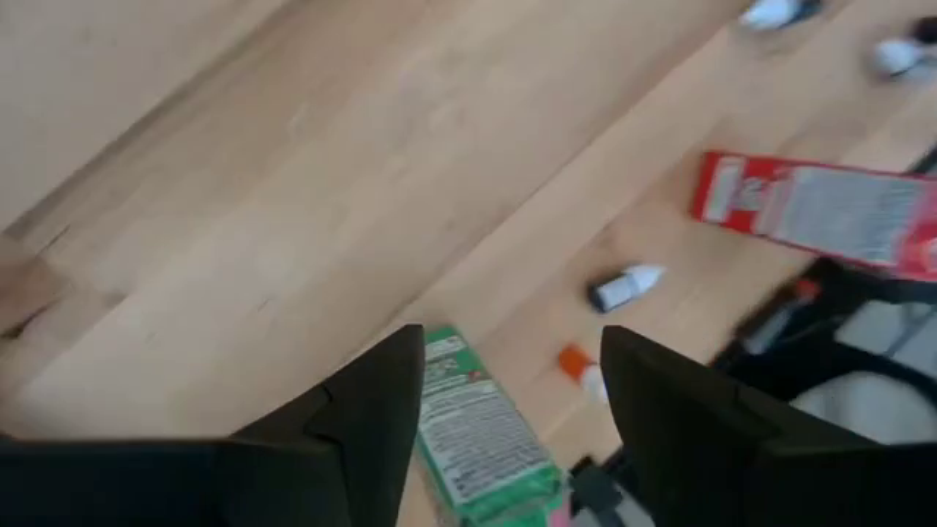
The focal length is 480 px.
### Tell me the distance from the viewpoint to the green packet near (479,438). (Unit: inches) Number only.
6.8

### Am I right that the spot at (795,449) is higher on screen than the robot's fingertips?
no

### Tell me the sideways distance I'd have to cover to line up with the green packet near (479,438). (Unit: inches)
0.3 to the left

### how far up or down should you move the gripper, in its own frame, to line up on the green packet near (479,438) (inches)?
2.4 down

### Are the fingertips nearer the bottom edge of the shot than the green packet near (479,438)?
no

